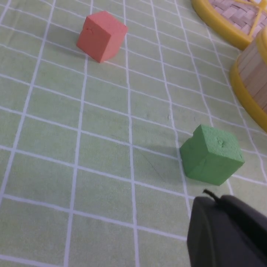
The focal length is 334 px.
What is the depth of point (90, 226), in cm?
22.7
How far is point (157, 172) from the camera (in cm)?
28.2
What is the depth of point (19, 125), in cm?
26.3
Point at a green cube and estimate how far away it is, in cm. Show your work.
Location: (211, 159)
Opposite edges: (191, 179), (230, 133)
Size in the image = sqrt((230 - 191)^2 + (179 - 133)^2) = 60 px
Physical size ≈ 5.2 cm
Depth = focal length * physical size / size in the image = 334 * 5.2 / 60 = 28.9 cm
